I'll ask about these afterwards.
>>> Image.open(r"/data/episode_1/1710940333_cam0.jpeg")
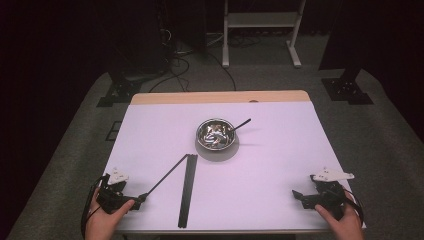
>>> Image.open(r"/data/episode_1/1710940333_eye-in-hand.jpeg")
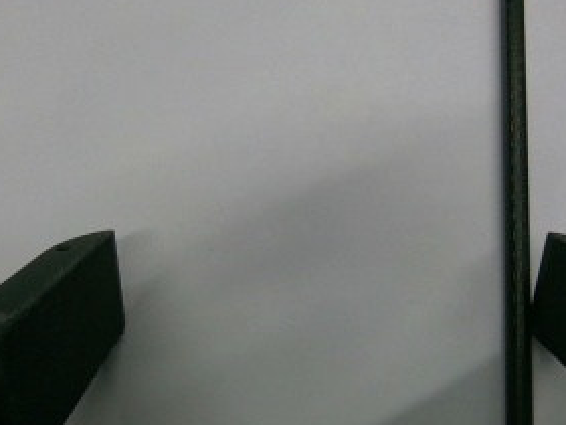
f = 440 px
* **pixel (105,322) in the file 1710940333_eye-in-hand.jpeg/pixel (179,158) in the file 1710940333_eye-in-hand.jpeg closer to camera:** Pixel (105,322) in the file 1710940333_eye-in-hand.jpeg.
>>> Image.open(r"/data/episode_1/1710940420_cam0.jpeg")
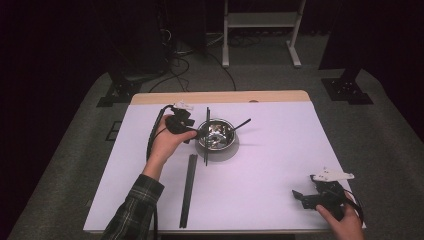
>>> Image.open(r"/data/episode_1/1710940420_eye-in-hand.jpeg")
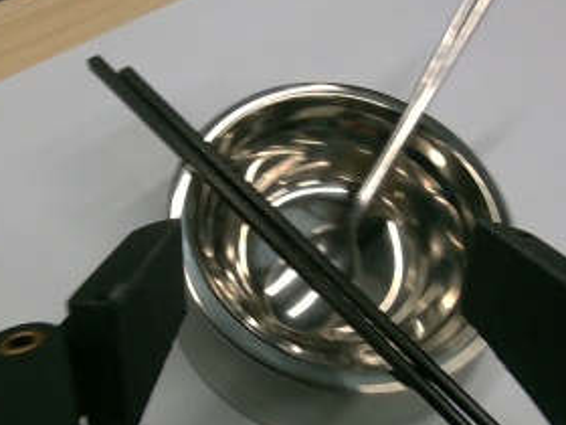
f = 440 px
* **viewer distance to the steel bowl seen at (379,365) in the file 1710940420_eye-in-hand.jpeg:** 14.8 cm.
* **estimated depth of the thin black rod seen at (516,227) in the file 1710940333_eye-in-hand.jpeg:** 11.7 cm.
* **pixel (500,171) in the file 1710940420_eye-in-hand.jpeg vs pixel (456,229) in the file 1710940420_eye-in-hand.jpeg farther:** Pixel (500,171) in the file 1710940420_eye-in-hand.jpeg.
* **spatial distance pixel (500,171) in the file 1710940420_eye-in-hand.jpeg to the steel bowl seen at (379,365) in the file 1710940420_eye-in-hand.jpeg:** 16.7 cm.
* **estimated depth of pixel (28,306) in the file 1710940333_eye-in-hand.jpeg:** 6.3 cm.
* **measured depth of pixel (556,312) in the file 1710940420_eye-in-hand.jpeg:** 7.5 cm.
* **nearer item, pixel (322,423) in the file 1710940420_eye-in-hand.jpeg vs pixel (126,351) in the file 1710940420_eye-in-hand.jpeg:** Pixel (126,351) in the file 1710940420_eye-in-hand.jpeg.
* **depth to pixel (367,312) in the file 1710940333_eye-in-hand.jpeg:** 11.4 cm.
